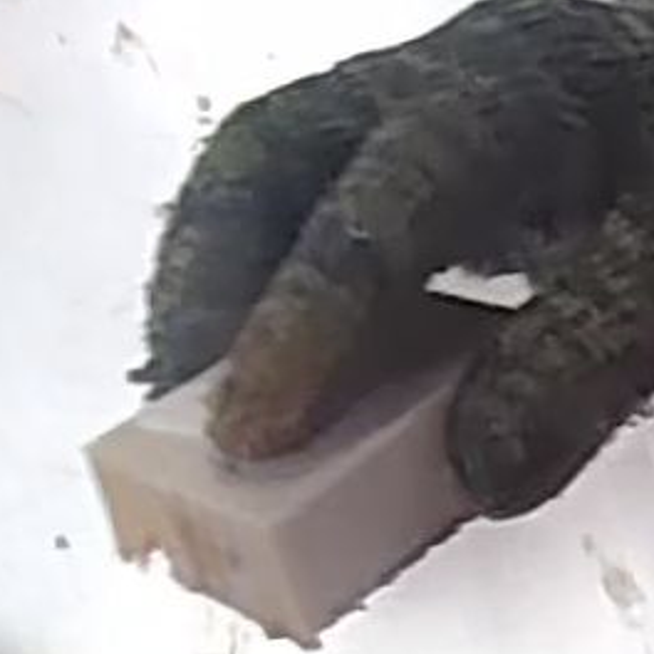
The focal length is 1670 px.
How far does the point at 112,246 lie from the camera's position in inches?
22.01

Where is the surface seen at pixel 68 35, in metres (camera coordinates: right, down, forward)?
(-0.096, -0.108, 0.614)

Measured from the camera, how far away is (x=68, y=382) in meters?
0.528

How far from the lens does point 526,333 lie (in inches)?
10.86

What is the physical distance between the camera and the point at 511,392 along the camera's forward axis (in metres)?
0.275

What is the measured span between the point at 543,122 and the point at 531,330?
1.41 inches

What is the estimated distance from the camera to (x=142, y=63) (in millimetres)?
610

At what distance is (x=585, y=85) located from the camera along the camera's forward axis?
0.287 metres

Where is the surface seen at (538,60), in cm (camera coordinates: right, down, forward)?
(3.6, -4.5, 28.7)

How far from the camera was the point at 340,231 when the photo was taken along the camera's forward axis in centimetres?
27.5

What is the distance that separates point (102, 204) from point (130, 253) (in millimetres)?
25

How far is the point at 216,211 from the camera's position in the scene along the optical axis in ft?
0.996

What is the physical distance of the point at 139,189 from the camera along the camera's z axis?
574 mm

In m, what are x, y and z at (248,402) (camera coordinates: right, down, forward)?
(-0.013, 0.012, 0.267)

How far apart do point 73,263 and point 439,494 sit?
11.93 inches
